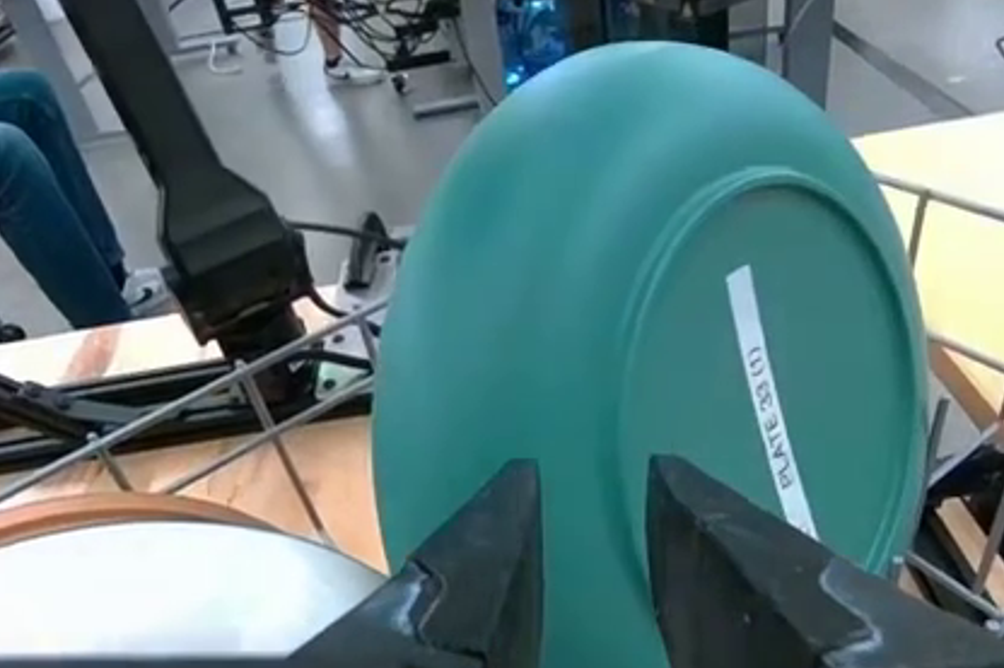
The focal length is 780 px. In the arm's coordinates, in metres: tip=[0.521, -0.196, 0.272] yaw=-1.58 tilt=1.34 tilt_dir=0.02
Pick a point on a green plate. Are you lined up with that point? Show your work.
Green plate: at (643, 198)
Where the gripper would land if lowered vertically: below the picture
Error right in the picture ≈ 0.018 m
Error up in the picture ≈ 0.061 m
Picture right, in the arm's axes = (cos(yaw), sin(yaw)) = (cos(-1.58), sin(-1.58)) = (-0.009, -1.000)
Picture up, in the arm's axes = (-sin(yaw), cos(yaw)) = (1.000, -0.009)
Move = error right × picture right + error up × picture up = 0.018 × (-0.009, -1.000) + 0.061 × (1.000, -0.009) = (0.061, -0.019) m
Target = tip + move = (0.521, -0.196) + (0.061, -0.019) = (0.582, -0.215) m
Distance to move = √(0.061² + (-0.019)²) = 0.064 m
Lined up (within 0.02 m)? 0.064 ≥ 0.02, so no
